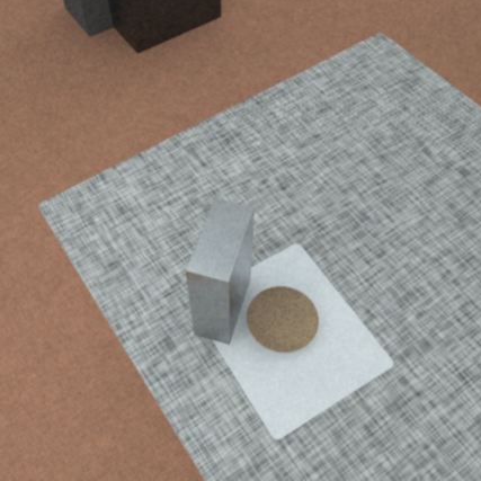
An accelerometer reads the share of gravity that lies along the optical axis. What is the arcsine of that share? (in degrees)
About 58 deg

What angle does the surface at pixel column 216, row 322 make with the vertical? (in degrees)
About 0 deg

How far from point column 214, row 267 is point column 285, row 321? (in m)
About 0.27 m

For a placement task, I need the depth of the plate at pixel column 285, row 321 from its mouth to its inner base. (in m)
About 0.01 m

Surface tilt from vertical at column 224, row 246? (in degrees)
About 90 deg

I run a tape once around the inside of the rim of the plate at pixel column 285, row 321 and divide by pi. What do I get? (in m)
About 0.12 m

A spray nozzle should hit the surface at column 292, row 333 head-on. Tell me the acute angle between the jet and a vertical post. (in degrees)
About 0 deg

